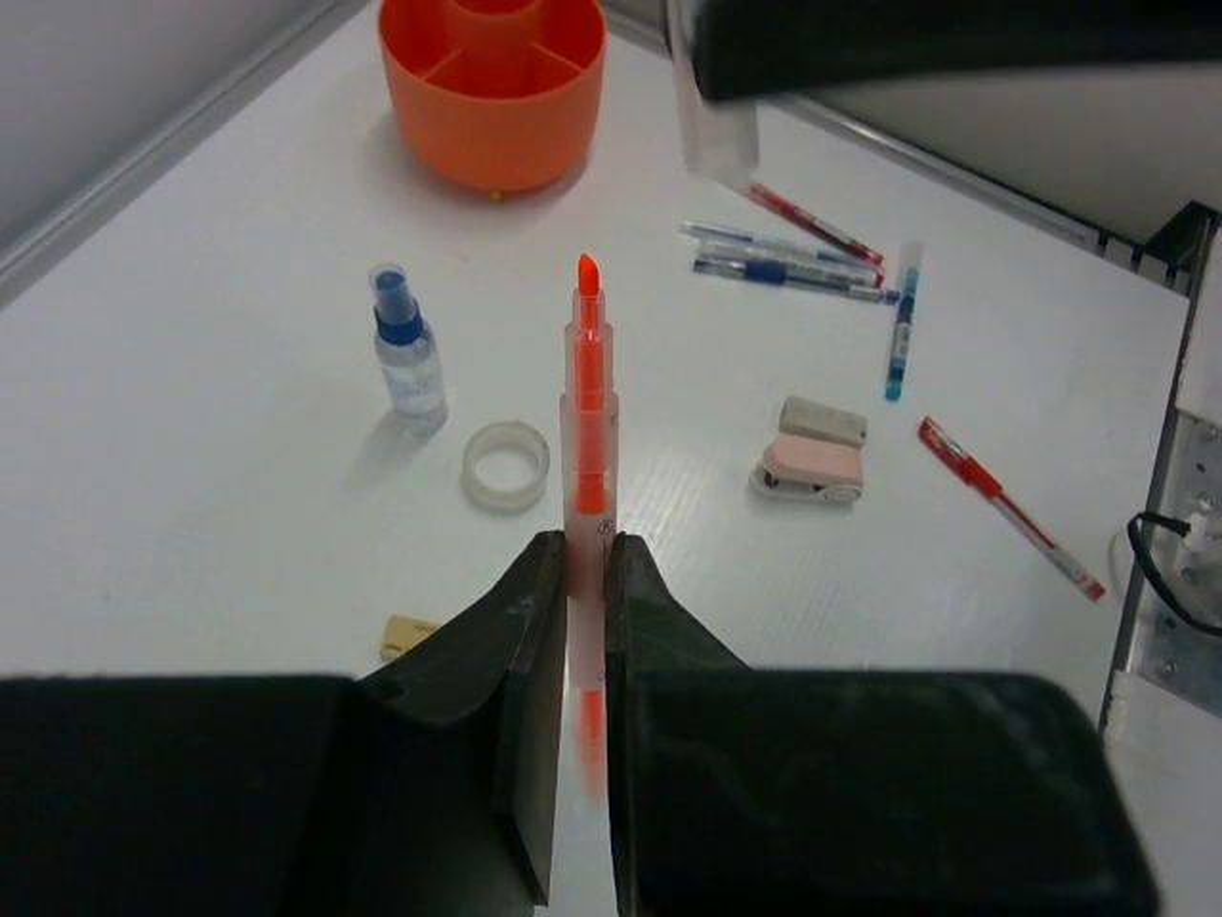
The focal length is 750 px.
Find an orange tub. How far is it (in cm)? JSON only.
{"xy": [493, 86], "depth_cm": 48.2}
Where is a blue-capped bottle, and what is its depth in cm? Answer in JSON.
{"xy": [405, 354], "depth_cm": 37.8}
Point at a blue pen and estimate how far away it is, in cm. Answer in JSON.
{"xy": [900, 318], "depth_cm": 52.0}
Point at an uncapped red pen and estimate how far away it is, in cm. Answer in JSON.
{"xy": [589, 392], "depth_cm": 12.4}
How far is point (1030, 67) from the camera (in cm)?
8.7
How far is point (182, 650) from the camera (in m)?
0.384
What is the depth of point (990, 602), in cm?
44.2
